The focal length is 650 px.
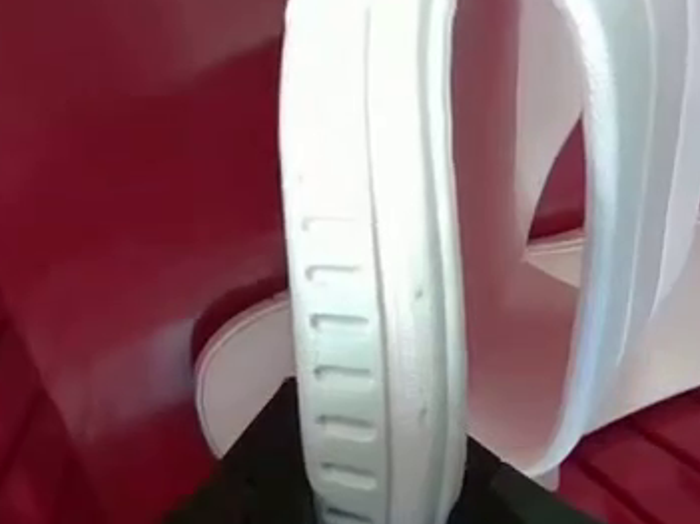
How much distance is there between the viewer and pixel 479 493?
0.221 feet

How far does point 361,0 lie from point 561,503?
0.055 meters

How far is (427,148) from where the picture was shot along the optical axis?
0.066 m

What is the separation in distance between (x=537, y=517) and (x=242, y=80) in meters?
0.188

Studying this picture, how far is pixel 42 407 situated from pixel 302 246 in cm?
18.3

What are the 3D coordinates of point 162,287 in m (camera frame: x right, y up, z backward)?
(-0.067, -0.009, -0.225)

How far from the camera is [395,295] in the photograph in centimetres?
6.6

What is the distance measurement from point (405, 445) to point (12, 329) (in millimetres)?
188

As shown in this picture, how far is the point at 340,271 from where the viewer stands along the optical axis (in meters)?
0.067

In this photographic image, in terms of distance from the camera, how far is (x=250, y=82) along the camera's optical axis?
0.221 m

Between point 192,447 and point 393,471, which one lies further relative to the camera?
point 192,447

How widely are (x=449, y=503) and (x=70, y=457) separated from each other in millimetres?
195

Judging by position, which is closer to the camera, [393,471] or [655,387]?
[393,471]

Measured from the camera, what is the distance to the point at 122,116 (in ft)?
0.701

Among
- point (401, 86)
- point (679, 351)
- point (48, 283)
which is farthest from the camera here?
point (679, 351)

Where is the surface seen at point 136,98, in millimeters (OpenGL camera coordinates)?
(-72, 54, -214)

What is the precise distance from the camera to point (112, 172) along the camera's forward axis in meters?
0.215

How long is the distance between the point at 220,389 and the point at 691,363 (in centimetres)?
21.1

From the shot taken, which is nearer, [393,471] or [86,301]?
[393,471]

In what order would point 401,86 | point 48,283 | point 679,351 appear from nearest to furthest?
point 401,86, point 48,283, point 679,351

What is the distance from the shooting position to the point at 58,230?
0.702 feet

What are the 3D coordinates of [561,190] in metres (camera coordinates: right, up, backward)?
(0.078, 0.026, -0.250)

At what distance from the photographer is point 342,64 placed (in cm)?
6.7
